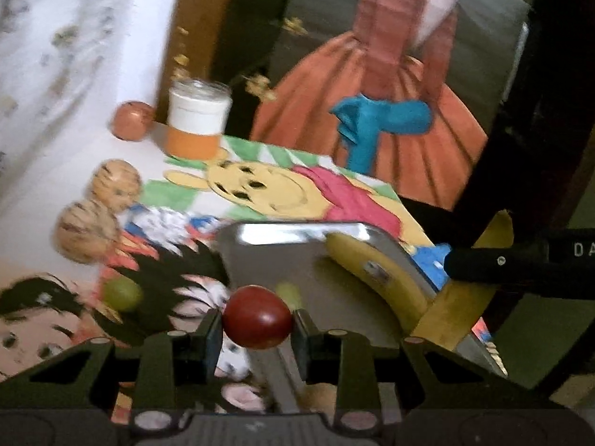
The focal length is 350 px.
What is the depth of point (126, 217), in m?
0.331
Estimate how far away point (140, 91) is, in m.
0.532
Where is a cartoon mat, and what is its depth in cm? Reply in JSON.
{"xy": [16, 332], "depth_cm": 18.7}
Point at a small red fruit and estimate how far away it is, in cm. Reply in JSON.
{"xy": [258, 317], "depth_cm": 13.7}
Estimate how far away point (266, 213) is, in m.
0.415
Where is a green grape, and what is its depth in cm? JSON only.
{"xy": [123, 294], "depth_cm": 22.8}
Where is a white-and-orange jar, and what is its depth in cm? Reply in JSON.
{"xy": [198, 125], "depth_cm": 45.3}
